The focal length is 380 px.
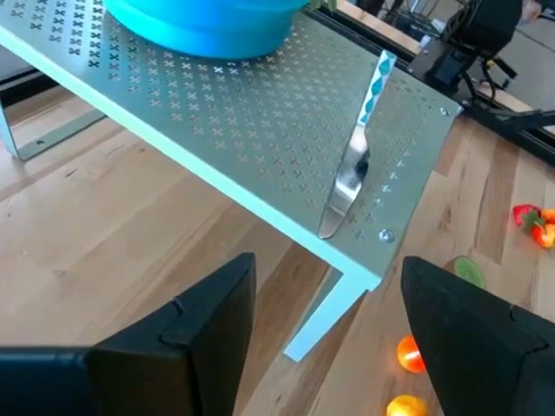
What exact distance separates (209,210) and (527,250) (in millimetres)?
409

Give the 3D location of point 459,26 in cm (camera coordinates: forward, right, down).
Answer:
(57.2, 28.5, -28.5)

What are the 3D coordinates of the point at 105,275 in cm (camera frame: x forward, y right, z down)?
(31.2, -14.1, 5.6)

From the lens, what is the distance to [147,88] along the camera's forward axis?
236mm

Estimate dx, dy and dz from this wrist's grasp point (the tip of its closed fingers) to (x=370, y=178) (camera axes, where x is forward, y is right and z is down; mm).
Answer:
(132, 46, -39)

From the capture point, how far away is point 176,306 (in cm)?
7.3

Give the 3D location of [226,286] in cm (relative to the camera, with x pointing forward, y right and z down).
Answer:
(8.3, -1.1, 1.7)

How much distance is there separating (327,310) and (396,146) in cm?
12.8

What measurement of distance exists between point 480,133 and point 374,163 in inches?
18.92

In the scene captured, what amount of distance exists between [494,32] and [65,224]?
2.045 ft

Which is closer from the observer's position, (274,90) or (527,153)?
(274,90)

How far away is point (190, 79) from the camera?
0.254 meters

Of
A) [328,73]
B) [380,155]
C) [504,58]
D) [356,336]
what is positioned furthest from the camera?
[504,58]

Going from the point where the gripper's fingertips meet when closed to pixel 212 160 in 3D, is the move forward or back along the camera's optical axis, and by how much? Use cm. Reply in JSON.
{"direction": "forward", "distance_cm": 10.3}

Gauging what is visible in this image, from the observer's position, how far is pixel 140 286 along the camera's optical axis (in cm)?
31.5

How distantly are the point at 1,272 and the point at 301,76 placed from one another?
0.907ft

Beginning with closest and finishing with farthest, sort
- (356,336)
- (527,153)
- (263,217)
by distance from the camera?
(263,217), (356,336), (527,153)

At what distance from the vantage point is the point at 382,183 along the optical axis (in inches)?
9.46

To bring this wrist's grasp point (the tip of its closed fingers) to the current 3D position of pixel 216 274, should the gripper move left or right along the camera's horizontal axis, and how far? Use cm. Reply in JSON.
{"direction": "left", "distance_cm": 2.9}

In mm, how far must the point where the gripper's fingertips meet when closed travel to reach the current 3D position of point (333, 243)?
91

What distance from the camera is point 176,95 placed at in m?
0.240

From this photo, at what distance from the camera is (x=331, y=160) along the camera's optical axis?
24.0 cm

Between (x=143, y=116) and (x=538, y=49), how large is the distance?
4585 mm

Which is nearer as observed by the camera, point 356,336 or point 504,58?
point 356,336

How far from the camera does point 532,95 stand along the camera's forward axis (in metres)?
2.892

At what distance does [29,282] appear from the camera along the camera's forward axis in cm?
29.4

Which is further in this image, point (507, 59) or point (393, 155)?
point (507, 59)
